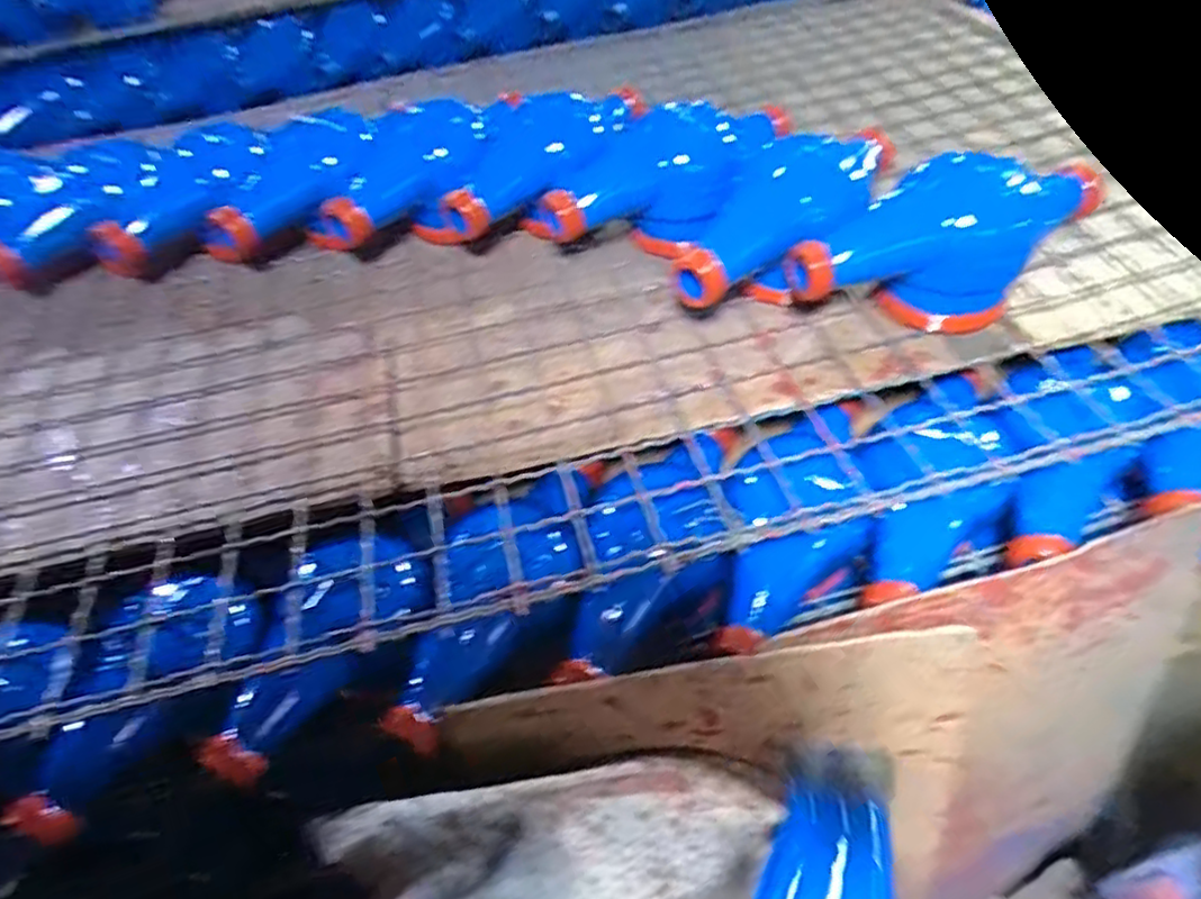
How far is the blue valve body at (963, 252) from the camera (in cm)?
43.3
